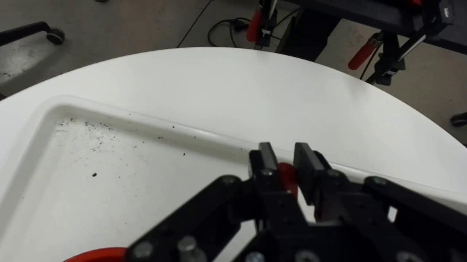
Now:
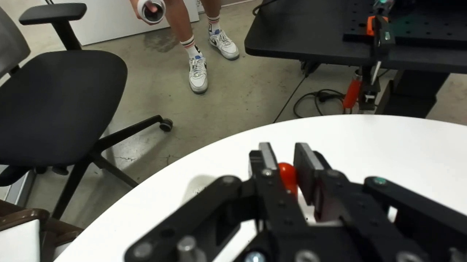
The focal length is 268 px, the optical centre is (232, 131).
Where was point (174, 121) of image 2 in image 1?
[66, 33]
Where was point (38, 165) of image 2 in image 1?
out of view
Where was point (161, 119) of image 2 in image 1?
[47, 28]
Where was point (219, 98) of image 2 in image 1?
[125, 10]
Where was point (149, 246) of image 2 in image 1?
on the gripper
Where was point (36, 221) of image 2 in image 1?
out of view
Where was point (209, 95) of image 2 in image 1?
[112, 6]
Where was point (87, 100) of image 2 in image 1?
out of view
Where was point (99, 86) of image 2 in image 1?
out of view
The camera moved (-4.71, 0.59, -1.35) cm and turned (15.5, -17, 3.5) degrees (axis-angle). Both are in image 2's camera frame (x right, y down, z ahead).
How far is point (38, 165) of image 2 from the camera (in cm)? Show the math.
Match in image 1: out of view, so can't triangulate
Depth: about 72.8 cm
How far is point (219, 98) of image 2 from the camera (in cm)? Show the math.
Match in image 1: (125, 10)
Lens distortion: small
With the camera's turn undone = (125, 10) rotated by (-15.5, 17, -3.5) degrees = (210, 98)
Shift in x = 210 - 219 = -9 px, too small to triangulate
Depth: about 149.6 cm
